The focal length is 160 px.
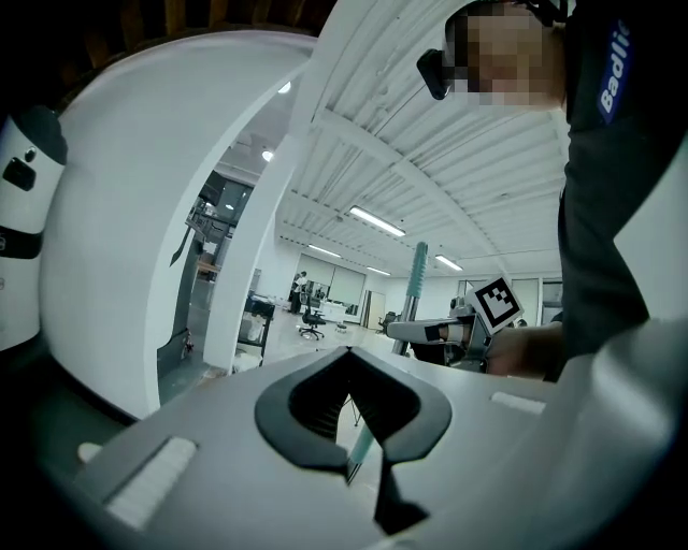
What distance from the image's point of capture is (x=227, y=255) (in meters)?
1.13

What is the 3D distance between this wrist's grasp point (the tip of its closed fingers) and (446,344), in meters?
0.16

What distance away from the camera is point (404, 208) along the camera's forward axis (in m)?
2.69

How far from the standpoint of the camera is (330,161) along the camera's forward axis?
2.02m

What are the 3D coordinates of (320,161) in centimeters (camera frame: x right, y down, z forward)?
(-36.4, -156.6, 205.0)

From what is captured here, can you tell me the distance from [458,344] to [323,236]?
5039 mm

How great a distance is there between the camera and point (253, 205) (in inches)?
48.36

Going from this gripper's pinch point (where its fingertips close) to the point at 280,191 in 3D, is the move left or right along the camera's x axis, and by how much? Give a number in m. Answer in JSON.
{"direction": "left", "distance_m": 0.613}

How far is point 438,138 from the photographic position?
1253mm

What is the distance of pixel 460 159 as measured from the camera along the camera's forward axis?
1.41m

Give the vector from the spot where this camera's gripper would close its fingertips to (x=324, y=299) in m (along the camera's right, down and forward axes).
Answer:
(-0.811, 0.976, 5.654)

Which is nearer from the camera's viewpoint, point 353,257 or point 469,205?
point 469,205

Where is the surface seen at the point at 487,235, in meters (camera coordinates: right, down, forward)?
(2.785, -0.693, 2.567)

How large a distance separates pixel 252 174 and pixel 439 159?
717.3cm

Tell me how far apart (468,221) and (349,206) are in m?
2.13

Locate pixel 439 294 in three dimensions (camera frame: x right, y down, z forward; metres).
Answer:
(3.029, 0.790, 4.843)

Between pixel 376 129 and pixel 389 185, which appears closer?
pixel 376 129

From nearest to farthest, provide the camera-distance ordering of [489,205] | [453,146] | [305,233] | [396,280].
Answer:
[453,146] < [489,205] < [305,233] < [396,280]

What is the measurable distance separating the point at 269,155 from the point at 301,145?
472.9 centimetres

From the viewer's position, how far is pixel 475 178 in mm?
1572

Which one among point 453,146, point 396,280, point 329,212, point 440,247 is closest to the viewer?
point 453,146

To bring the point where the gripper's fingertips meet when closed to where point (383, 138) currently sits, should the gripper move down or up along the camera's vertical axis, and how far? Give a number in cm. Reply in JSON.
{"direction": "up", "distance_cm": 153.5}

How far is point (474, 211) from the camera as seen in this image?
2.12 metres

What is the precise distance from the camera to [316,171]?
2267mm

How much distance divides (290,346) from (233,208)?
251.69 inches

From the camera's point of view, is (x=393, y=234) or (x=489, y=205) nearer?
(x=489, y=205)

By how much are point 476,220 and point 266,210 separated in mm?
3164
